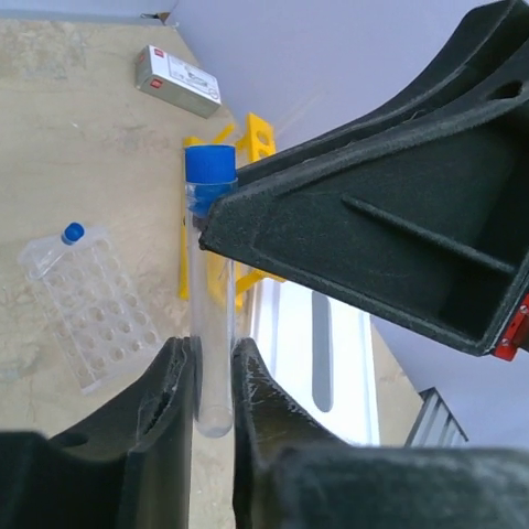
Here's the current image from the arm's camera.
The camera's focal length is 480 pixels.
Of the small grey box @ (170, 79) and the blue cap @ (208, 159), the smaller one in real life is the blue cap.
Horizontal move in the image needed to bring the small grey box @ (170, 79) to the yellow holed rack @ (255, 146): right.
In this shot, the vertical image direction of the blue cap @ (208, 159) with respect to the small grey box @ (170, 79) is down.
